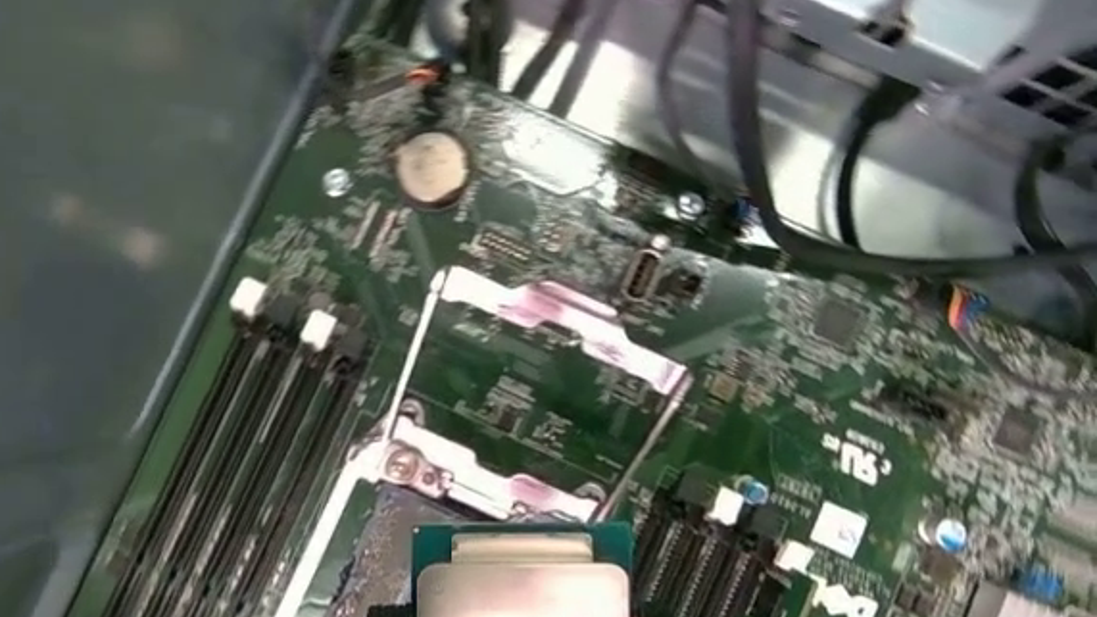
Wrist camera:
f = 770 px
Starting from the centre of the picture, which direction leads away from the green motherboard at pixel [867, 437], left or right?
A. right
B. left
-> B.
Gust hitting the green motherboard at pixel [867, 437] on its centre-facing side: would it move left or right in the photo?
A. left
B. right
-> B.
